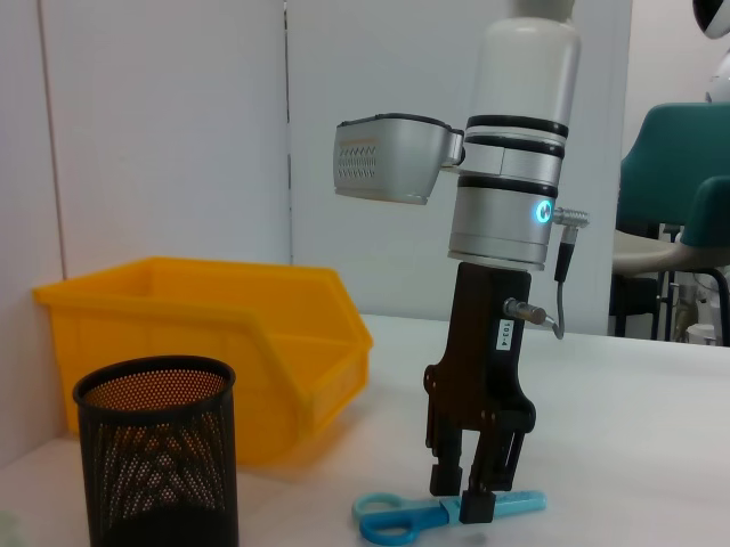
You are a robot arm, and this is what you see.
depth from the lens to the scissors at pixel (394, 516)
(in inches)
16.4
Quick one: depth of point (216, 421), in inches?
14.1
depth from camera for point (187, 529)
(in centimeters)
35.9
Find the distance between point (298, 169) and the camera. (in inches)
35.3
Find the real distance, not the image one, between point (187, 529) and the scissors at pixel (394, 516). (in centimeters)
12.3
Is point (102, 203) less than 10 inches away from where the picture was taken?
nope
